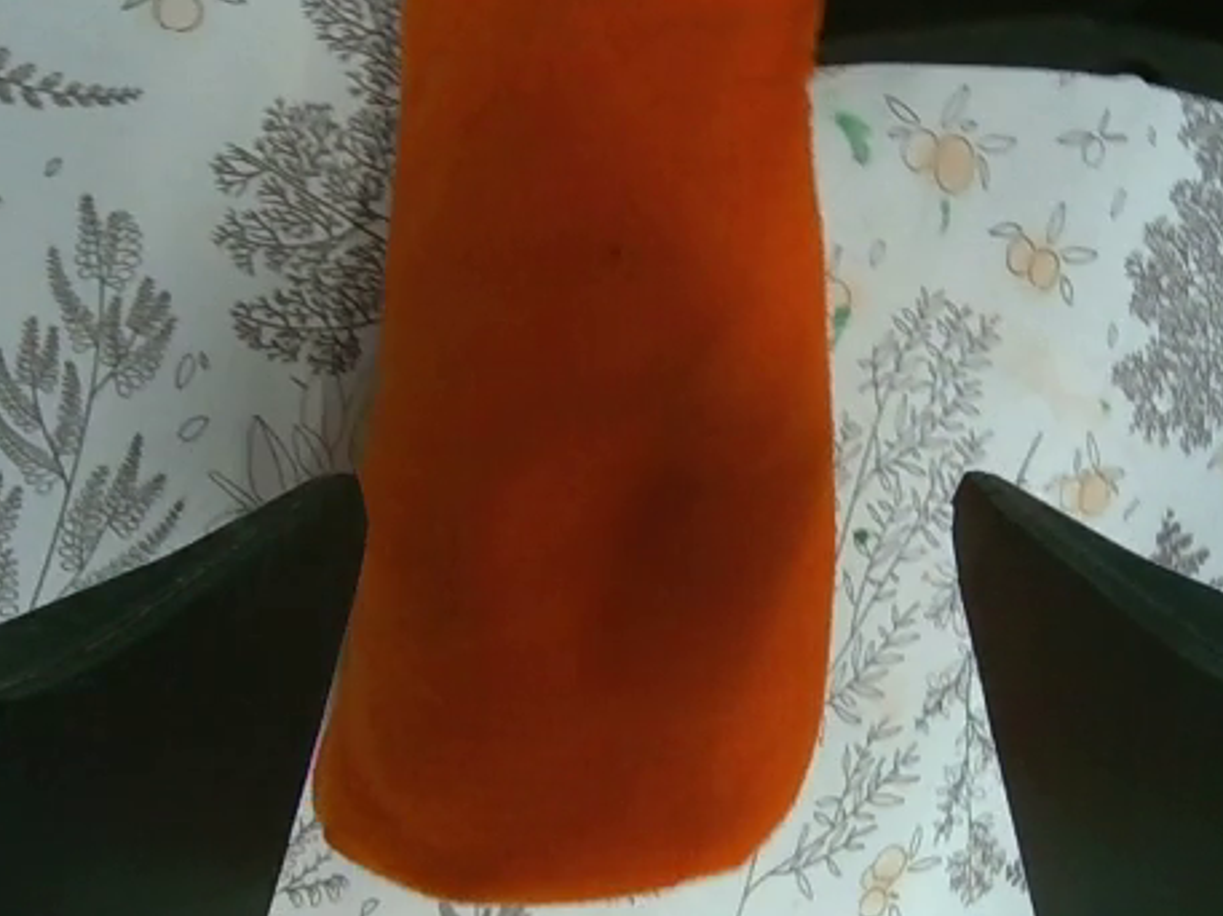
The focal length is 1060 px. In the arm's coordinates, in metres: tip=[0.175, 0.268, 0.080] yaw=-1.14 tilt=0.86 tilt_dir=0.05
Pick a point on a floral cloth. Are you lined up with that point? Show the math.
Floral cloth: pixel (95, 263)
Spot straight below the gripper: (645, 492)
Error right in the image ≈ -0.076 m
Error up in the image ≈ 0.034 m
Image right, in the arm's axes = (cos(yaw), sin(yaw)) = (cos(-1.14), sin(-1.14)) = (0.418, -0.909)
Image up, in the arm's axes = (-sin(yaw), cos(yaw)) = (0.909, 0.418)
Move = error right × image right + error up × image up = -0.076 × (0.418, -0.909) + 0.034 × (0.909, 0.418) = (-0.001, 0.083) m
New position = tip + move = (0.175, 0.268) + (-0.001, 0.083) = (0.174, 0.351) m
Length of the move = √((-0.001)² + 0.083²) = 0.083 m
Lined up (within 0.02 m)? 0.083 ≥ 0.02, so no
